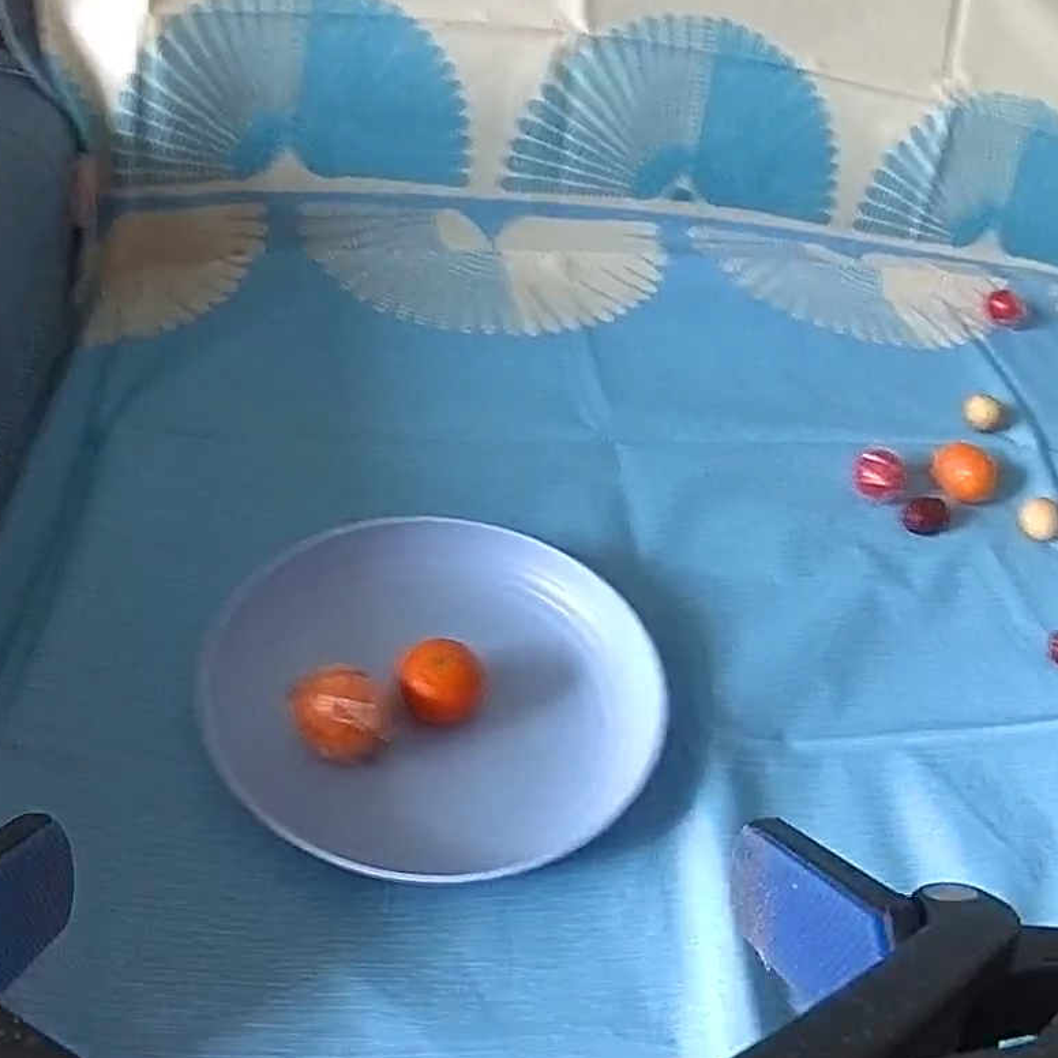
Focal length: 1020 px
> Standing equally far from each, which of the wrapped orange fruit near (344, 715) or the pale blue plate near (576, 653) would call for the longer focal length to fill the shot?
1) the wrapped orange fruit 2) the pale blue plate
1
> Suppose the right arm holds the bare orange near (442, 681) and the left arm holds the pale blue plate near (576, 653), each across its width. Which arm has its fingers closer together, right arm or left arm?
1) right arm 2) left arm
1
> Moving sideways at a steady speed, the wrapped orange fruit near (344, 715) would exit the picture quickest by heading which way, right or left?
1) right 2) left
2
